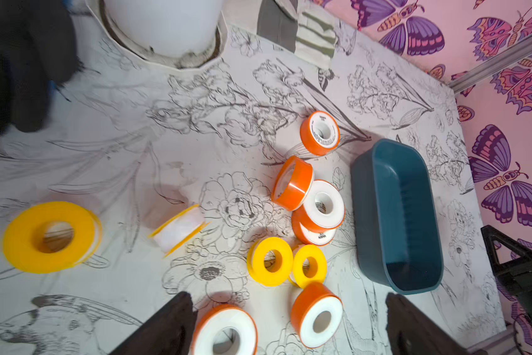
The end effector points straight at the black glove at [51, 43] after shifting 243 mm left and 111 mm up.
The sideways correction needed to align the end effector with the sealing tape at [40, 257] is 216 mm left.
Measured from the fingertips, the orange roll at [319, 131] is 322 mm away.
